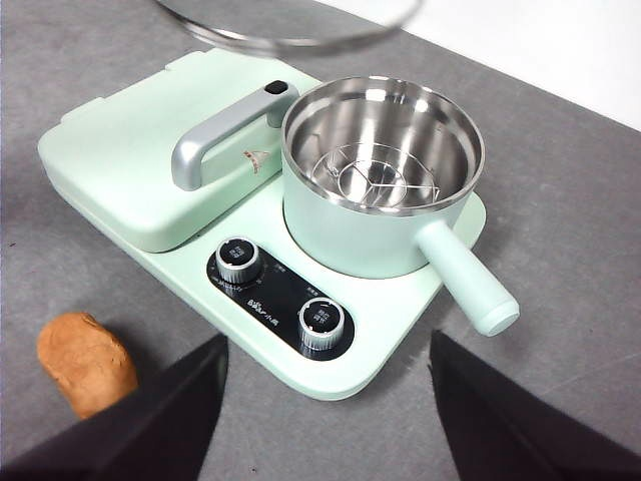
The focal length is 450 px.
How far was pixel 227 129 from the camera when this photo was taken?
14.40 inches

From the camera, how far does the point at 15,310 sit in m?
0.391

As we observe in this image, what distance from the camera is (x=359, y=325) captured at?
0.346 m

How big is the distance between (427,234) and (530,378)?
0.170 meters

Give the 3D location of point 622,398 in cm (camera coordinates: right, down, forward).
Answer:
(24.8, 13.5, 38.2)

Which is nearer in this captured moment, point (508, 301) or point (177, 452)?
point (177, 452)

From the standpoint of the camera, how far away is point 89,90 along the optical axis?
1.914 ft

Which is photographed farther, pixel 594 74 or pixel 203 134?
pixel 594 74

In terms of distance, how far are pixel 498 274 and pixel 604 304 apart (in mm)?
102

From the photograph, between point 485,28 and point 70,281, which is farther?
point 485,28

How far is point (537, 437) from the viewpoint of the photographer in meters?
0.072

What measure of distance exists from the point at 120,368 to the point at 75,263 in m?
0.150

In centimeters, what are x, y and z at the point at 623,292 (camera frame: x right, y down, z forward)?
(29.3, 5.3, 45.0)

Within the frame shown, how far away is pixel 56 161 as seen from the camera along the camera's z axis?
38.3cm

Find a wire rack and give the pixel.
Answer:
(379, 179)

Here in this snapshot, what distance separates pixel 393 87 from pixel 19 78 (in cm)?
50.4

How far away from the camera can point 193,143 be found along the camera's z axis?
0.355 metres

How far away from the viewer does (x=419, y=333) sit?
1.335 ft
